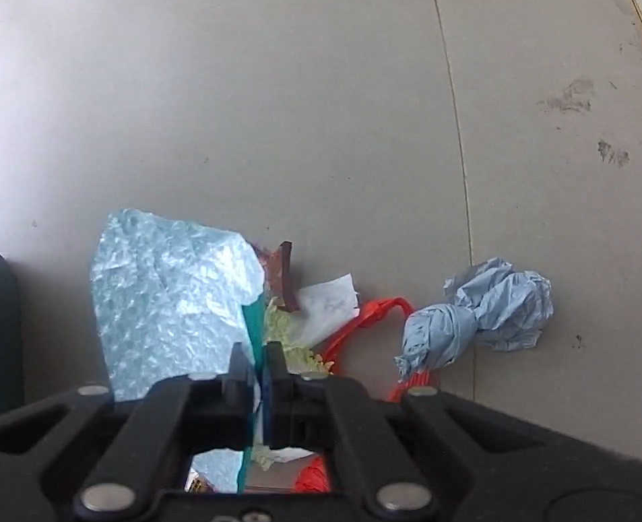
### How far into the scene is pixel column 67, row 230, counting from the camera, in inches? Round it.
Estimated at 18 in.

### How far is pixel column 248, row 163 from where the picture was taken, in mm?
Its depth is about 469 mm.

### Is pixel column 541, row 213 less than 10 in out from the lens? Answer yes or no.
no

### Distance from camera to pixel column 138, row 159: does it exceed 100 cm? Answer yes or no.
no

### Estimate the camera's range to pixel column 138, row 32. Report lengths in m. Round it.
Its depth is about 0.51 m.

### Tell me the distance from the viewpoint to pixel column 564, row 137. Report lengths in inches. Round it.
Maybe 19 in.

